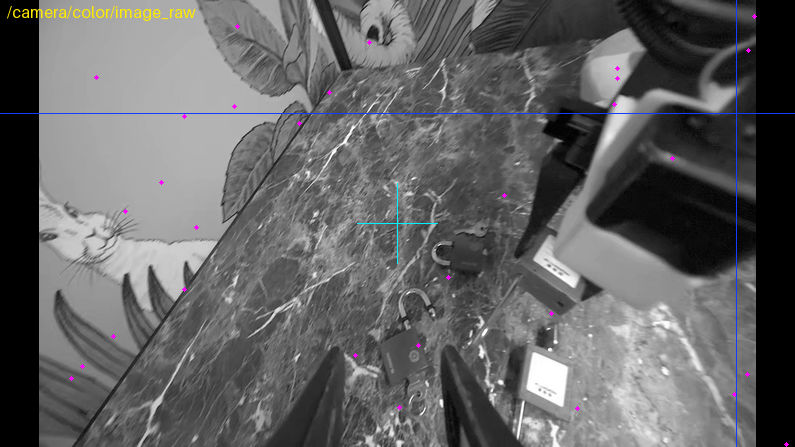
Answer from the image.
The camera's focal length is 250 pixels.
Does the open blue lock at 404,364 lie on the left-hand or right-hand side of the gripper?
Right!

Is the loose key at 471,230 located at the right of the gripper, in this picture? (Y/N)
Y

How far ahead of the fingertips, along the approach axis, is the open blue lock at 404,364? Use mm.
105mm forward.

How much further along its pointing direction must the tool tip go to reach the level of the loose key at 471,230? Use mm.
228mm more.

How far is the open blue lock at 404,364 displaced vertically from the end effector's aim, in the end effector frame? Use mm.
About 156mm down.

